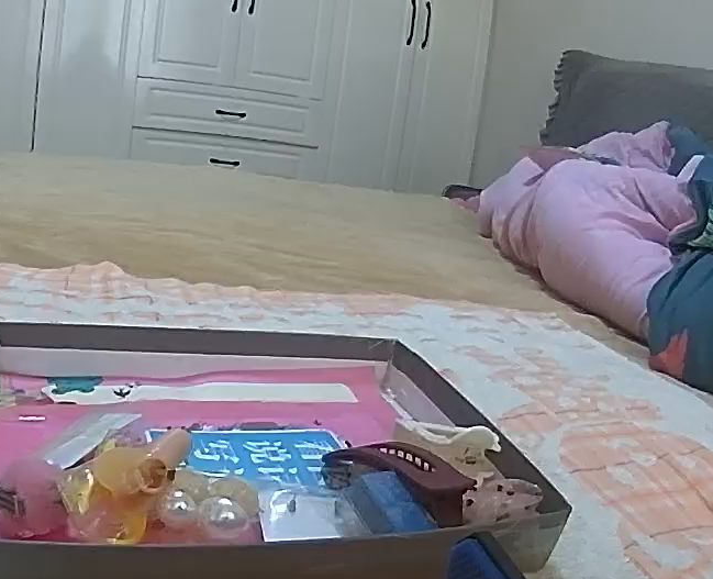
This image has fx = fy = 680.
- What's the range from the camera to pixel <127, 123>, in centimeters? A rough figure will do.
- 257 cm
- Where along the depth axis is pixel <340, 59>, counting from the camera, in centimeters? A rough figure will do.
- 283 cm
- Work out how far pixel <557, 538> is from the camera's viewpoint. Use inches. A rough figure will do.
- 13 in
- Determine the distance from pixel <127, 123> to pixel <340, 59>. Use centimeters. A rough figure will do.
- 95 cm
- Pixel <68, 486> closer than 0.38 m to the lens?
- Yes
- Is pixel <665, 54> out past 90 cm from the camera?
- Yes
